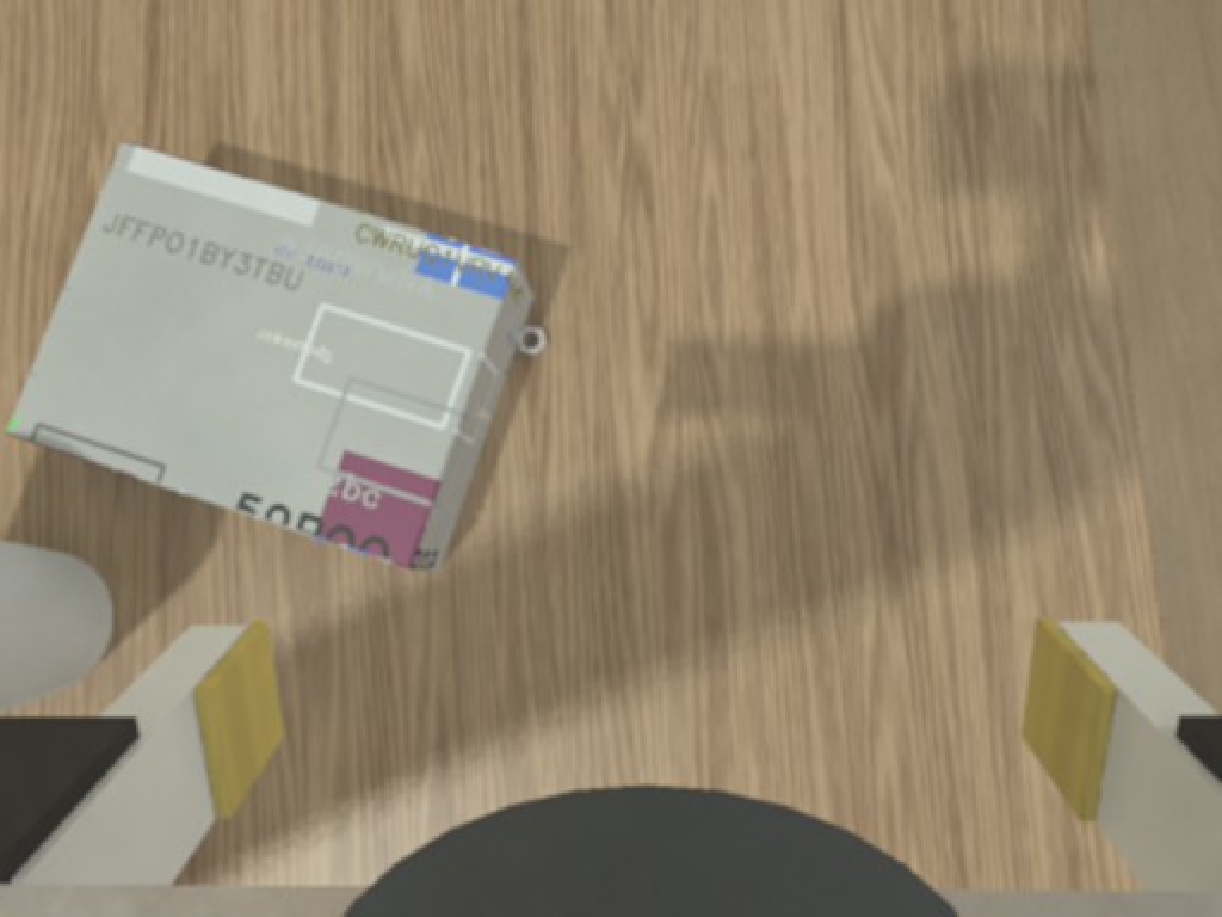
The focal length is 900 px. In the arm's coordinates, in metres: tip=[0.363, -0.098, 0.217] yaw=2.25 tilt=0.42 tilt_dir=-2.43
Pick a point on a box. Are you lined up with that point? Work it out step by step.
Box: at (278, 357)
Going straight down, the gripper lands at: (652, 612)
Gap right in the picture ≈ -0.123 m
Gap up in the picture ≈ 0.086 m
Picture right, in the arm's axes = (cos(yaw), sin(yaw)) = (cos(2.25), sin(2.25)) = (-0.628, 0.778)
Picture up, in the arm's axes = (-sin(yaw), cos(yaw)) = (-0.778, -0.628)
Move = gap right · picture right + gap up · picture up = -0.123 · (-0.628, 0.778) + 0.086 · (-0.778, -0.628) = (0.010, -0.150) m
Goal = tip + move = (0.363, -0.098) + (0.010, -0.150) = (0.373, -0.248) m
Length of the move = √(0.010² + (-0.150)²) = 0.150 m
Lined up (within 0.02 m)? 0.150 ≥ 0.02, so no
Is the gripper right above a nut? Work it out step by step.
Nut: at (528, 333)
Going straight down, the gripper lands at: (652, 612)
Gap right in the picture ≈ -0.045 m
Gap up in the picture ≈ 0.104 m
Picture right, in the arm's axes = (cos(yaw), sin(yaw)) = (cos(2.25), sin(2.25)) = (-0.628, 0.778)
Picture up, in the arm's axes = (-sin(yaw), cos(yaw)) = (-0.778, -0.628)
Move = gap right · picture right + gap up · picture up = -0.045 · (-0.628, 0.778) + 0.104 · (-0.778, -0.628) = (-0.053, -0.100) m
Goal = tip + move = (0.363, -0.098) + (-0.053, -0.100) = (0.310, -0.198) m
Length of the move = √((-0.053)² + (-0.100)²) = 0.113 m
Lined up (within 0.02 m)? 0.113 ≥ 0.02, so no
